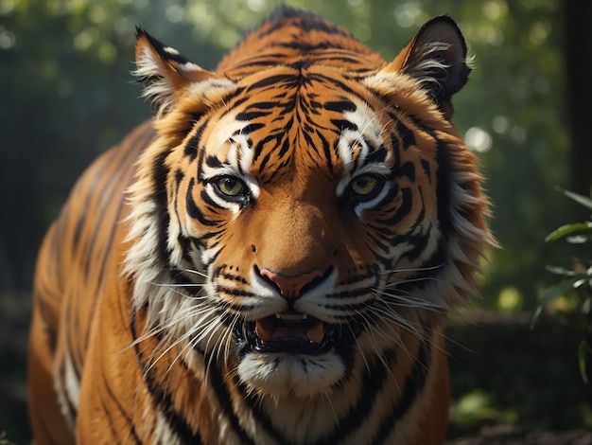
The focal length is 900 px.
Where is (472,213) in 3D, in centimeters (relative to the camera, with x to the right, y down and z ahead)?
(55, -3, 280)

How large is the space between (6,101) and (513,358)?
7567 millimetres

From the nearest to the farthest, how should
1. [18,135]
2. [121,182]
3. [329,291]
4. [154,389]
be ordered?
[329,291] → [154,389] → [121,182] → [18,135]

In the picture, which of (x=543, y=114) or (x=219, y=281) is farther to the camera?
(x=543, y=114)

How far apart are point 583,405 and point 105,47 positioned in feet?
20.5

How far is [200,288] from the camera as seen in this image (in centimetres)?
275

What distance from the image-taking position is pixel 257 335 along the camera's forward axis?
252 centimetres

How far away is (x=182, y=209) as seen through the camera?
274 centimetres

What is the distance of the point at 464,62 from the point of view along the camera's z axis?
2.86 m

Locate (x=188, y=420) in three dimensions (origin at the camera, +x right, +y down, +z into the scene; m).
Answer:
(-0.34, 0.62, 2.83)

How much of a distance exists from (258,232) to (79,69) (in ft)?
28.2

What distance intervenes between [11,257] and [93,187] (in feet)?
29.3

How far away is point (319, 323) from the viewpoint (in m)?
2.48

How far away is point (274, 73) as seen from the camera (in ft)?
9.55

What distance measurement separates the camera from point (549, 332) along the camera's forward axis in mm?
6273

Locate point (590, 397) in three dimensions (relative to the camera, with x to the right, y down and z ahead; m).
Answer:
(1.93, 1.14, 5.88)

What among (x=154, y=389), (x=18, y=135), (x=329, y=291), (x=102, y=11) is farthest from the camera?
(x=18, y=135)

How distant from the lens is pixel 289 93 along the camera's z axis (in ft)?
9.15

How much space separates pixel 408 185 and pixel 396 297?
336 mm

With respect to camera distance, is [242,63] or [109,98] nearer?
[242,63]

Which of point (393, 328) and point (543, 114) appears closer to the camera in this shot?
point (393, 328)

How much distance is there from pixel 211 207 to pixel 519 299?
21.7 feet

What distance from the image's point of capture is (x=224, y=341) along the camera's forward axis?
2.75 m
